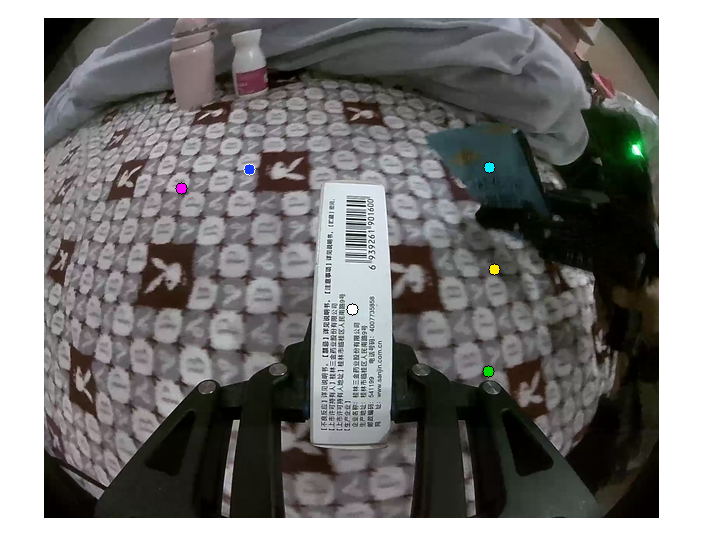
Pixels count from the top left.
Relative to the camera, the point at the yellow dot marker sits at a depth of 0.19 metres.
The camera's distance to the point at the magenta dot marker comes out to 0.18 metres.
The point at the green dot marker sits 0.15 metres from the camera.
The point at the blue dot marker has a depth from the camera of 0.20 metres.
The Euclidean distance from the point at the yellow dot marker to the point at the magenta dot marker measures 0.31 metres.
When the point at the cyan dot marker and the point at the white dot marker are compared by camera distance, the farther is the point at the cyan dot marker.
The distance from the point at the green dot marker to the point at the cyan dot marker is 0.15 metres.
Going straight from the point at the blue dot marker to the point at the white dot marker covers 0.19 metres.
